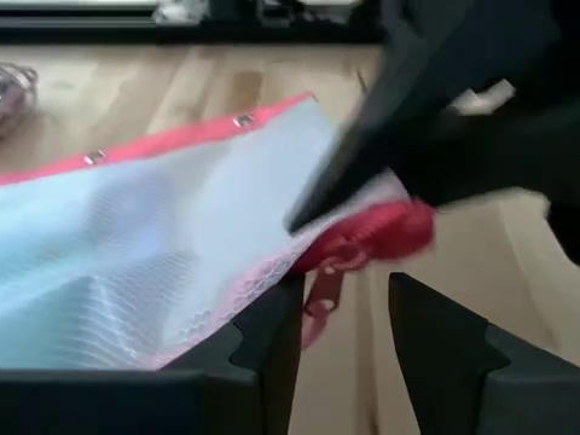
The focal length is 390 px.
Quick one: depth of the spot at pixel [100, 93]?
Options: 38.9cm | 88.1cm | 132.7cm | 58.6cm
38.9cm
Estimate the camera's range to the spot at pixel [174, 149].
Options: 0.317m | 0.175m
0.317m
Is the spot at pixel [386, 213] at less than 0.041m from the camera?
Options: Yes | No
No
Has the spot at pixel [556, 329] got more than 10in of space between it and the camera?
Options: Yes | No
No
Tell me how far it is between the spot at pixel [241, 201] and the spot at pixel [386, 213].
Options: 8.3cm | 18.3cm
18.3cm
